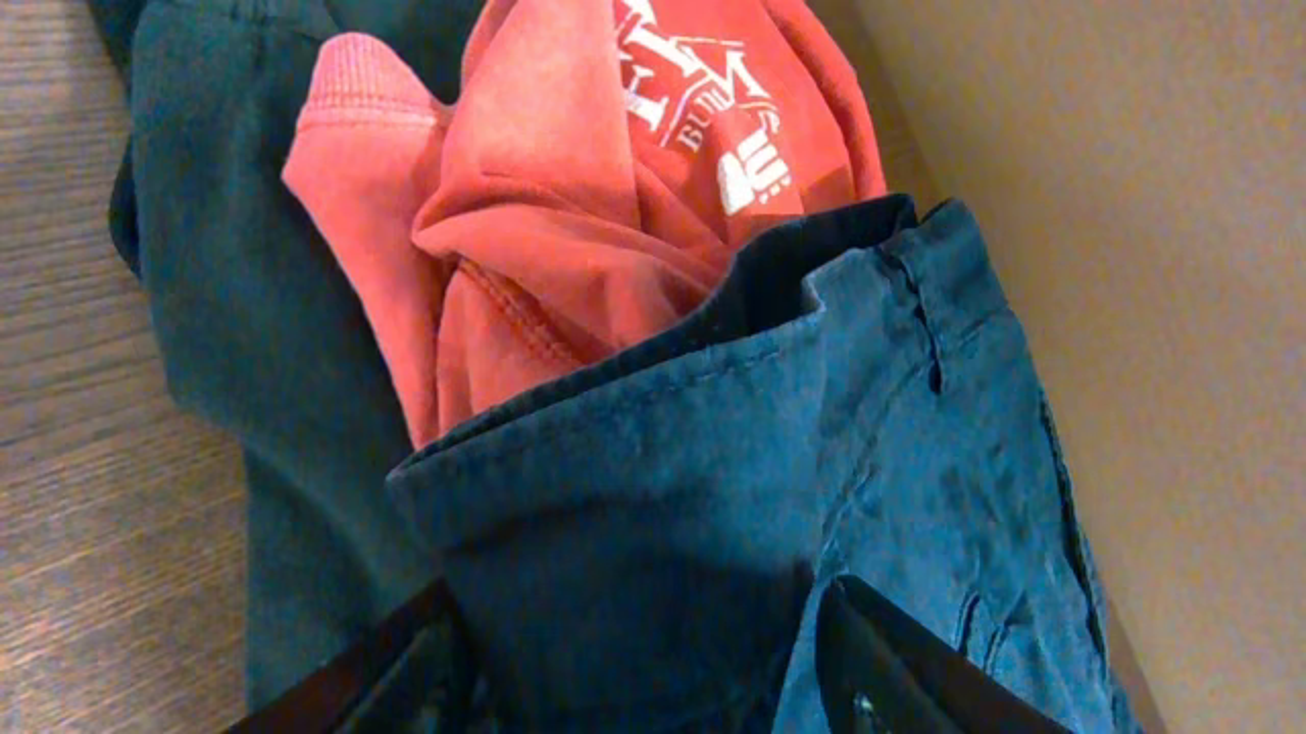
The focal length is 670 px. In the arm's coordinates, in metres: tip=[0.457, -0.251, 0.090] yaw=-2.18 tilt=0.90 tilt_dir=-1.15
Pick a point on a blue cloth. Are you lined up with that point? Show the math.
Blue cloth: at (796, 418)
Where the gripper would land if it went straight down: (645, 608)
Error right in the image ≈ 0.018 m
Error up in the image ≈ 0.027 m
Image right, in the arm's axes = (cos(yaw), sin(yaw)) = (cos(-2.18), sin(-2.18)) = (-0.572, -0.820)
Image up, in the arm's axes = (-sin(yaw), cos(yaw)) = (0.820, -0.572)
Move = error right × image right + error up × image up = 0.018 × (-0.572, -0.820) + 0.027 × (0.820, -0.572) = (0.012, -0.030) m
Goal = tip + move = (0.457, -0.251) + (0.012, -0.030) = (0.469, -0.281) m
Distance to move = √(0.012² + (-0.030)²) = 0.032 m
Lined up (within 0.02 m)? 0.032 ≥ 0.02, so no
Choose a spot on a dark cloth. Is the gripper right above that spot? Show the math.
Dark cloth: at (274, 365)
Where the gripper would land if it went straight down: (645, 608)
Error right in the image ≈ -0.049 m
Error up in the image ≈ 0.048 m
Image right, in the arm's axes = (cos(yaw), sin(yaw)) = (cos(-2.18), sin(-2.18)) = (-0.572, -0.820)
Image up, in the arm's axes = (-sin(yaw), cos(yaw)) = (0.820, -0.572)
Move = error right × image right + error up × image up = -0.049 × (-0.572, -0.820) + 0.048 × (0.820, -0.572) = (0.067, 0.013) m
Goal = tip + move = (0.457, -0.251) + (0.067, 0.013) = (0.524, -0.238) m
Distance to move = √(0.067² + 0.013²) = 0.068 m
Lined up (within 0.02 m)? 0.068 ≥ 0.02, so no
